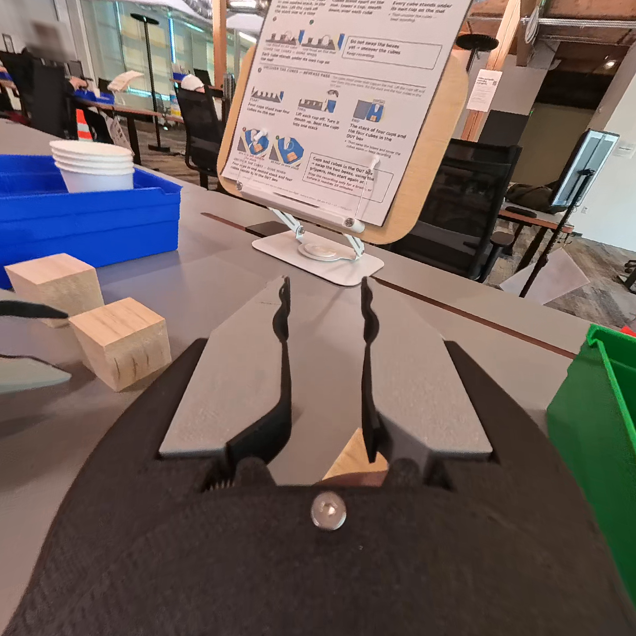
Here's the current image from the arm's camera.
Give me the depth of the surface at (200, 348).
approx. 3.6 inches
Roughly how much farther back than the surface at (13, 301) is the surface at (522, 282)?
approx. 71.6 inches
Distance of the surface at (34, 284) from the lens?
approx. 10.9 inches
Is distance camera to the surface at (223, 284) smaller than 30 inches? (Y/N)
Y
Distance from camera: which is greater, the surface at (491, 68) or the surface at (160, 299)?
the surface at (491, 68)
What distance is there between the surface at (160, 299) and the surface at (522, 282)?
approx. 92.6 inches
